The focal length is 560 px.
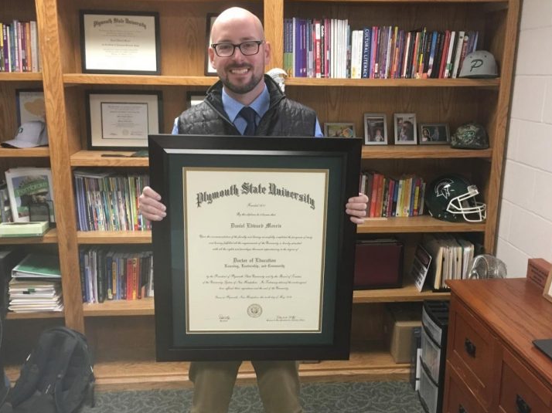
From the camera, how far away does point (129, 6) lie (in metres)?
2.73

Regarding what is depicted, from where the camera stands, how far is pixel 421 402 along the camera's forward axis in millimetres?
2613

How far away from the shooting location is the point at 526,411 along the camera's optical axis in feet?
5.58

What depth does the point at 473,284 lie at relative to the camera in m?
2.22

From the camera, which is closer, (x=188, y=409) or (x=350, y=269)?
(x=350, y=269)

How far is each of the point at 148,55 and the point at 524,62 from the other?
5.63 ft

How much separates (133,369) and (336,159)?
5.98 feet

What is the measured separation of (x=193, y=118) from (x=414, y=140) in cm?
147

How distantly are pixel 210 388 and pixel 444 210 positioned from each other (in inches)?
60.3

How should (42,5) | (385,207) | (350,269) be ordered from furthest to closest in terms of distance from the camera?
(385,207) → (42,5) → (350,269)

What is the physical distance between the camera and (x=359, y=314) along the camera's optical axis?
312 cm

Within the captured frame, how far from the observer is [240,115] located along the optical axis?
69.4 inches

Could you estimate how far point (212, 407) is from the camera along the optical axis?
1.78 meters

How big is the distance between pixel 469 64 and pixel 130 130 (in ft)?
5.42

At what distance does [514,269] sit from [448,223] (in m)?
0.38

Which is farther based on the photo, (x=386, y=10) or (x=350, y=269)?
(x=386, y=10)

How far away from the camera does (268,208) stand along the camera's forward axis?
1570 mm

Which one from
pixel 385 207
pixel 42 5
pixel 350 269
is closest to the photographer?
pixel 350 269

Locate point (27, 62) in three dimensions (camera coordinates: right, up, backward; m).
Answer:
(-1.13, 0.65, -2.62)

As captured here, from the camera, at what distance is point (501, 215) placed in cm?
269

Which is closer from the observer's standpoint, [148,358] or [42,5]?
[42,5]

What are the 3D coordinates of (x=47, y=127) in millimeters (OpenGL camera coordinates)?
(-1030, 355, -2580)

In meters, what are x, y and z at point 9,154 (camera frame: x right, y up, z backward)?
(-1.21, 0.24, -2.61)
